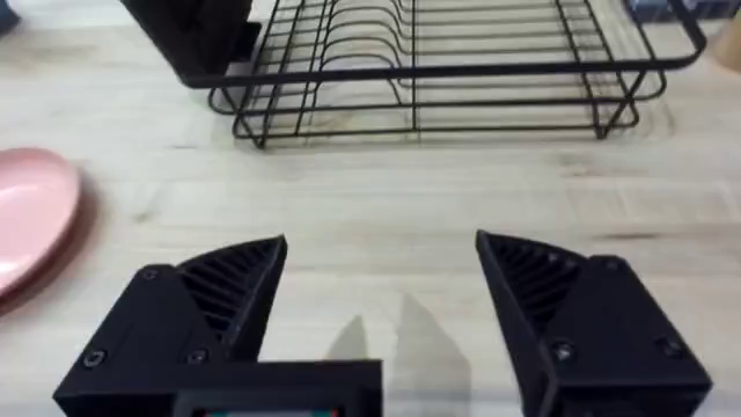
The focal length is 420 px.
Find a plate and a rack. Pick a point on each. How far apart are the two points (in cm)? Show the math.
Plate: pixel (39, 178), depth ≈ 41.9 cm
Rack: pixel (574, 82), depth ≈ 42.2 cm
Gap in the image plane ≈ 54.0 cm
Depth gap = 42.2 − 41.9 = 0.3 cm
Straight-line distance = √(gap in the image plane² + depth gap²) = √(54.0² + 0.3²) = 54.0 cm
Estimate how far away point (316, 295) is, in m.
0.32
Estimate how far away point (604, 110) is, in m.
0.39
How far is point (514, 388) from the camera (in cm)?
27.0
